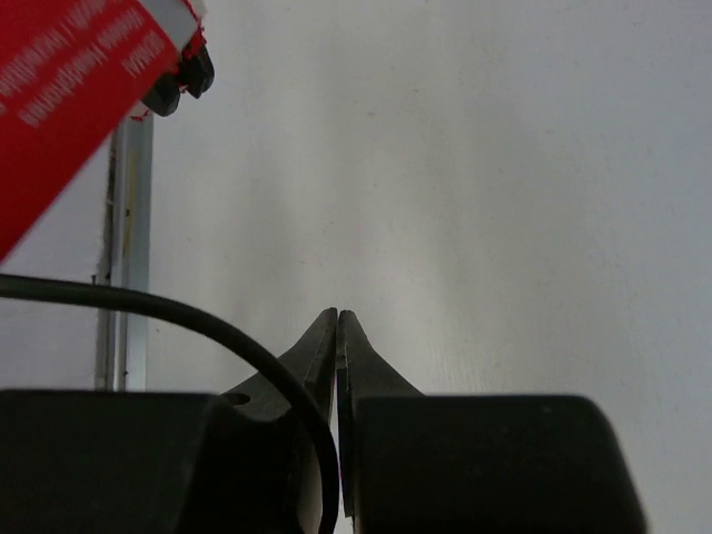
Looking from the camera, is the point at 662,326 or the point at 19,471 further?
the point at 662,326

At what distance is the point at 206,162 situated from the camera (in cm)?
38.9

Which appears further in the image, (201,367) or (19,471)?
(201,367)

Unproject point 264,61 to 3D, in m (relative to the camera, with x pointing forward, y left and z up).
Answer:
(0.405, 0.086, 0.198)

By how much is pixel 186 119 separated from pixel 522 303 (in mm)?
336

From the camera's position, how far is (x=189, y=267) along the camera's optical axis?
36.8 cm

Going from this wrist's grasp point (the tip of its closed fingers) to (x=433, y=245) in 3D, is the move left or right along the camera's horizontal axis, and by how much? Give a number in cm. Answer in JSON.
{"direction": "right", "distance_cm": 6.8}

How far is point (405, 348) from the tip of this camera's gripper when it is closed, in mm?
193

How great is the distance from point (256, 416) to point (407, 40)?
42.4 centimetres

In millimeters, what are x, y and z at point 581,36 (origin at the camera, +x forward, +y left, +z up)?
(373, -195, 206)

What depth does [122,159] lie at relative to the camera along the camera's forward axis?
405 mm

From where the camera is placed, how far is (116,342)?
0.363 m

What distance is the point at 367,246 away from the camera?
1.163 feet

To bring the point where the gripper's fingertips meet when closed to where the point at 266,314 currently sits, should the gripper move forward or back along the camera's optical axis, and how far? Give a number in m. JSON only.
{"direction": "forward", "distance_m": 0.202}

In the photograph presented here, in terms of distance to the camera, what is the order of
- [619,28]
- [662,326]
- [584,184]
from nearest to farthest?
[662,326] → [584,184] → [619,28]

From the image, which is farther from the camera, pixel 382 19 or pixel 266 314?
pixel 382 19

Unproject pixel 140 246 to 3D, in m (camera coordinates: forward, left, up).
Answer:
(0.382, 0.190, 0.024)

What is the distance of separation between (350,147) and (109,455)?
36.5cm

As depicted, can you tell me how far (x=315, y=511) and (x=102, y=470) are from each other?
0.054 meters

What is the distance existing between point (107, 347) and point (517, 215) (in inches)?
13.96

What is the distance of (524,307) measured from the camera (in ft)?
1.081

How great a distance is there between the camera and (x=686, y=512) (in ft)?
0.946

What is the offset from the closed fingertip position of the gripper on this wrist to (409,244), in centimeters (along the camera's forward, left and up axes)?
(20.1, -4.9, 4.0)

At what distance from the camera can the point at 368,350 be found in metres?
0.106

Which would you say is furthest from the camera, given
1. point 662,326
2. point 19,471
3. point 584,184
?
point 584,184

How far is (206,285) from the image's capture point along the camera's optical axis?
0.363 metres

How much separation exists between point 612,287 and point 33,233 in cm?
49.3
